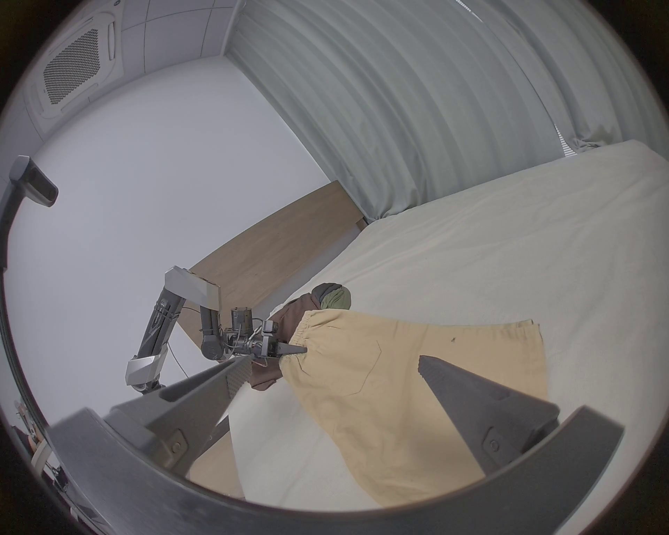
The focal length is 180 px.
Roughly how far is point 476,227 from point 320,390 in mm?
628

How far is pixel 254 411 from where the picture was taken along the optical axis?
0.37 meters

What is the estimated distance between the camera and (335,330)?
1.327 feet

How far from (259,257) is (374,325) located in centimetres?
87.4

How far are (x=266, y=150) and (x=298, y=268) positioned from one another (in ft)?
3.13

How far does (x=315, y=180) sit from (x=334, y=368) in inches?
55.86

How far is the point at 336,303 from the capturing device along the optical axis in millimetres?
579

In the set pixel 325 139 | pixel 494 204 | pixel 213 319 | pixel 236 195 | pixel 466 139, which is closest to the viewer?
pixel 213 319

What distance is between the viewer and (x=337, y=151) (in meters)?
1.26

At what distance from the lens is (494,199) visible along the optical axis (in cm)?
54.0

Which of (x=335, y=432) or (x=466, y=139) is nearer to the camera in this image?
(x=335, y=432)

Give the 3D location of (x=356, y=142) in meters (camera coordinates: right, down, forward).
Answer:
(0.167, -0.902, 1.131)

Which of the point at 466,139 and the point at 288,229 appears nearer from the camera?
the point at 466,139

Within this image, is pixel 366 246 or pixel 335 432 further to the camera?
pixel 366 246

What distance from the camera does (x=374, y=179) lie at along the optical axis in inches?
49.20

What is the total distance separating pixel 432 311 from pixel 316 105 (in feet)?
5.07

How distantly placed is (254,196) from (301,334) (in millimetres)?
1038

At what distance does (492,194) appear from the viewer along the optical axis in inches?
23.06

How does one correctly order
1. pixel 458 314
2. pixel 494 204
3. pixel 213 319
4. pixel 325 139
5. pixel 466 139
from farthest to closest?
1. pixel 325 139
2. pixel 466 139
3. pixel 494 204
4. pixel 213 319
5. pixel 458 314

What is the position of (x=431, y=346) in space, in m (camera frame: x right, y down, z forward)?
(0.163, 0.129, 0.262)

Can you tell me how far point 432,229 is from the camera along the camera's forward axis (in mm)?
683

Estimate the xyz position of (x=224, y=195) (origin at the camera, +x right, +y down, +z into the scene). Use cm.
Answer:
(-69.8, -46.7, 100.3)

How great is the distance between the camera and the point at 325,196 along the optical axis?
4.448 ft
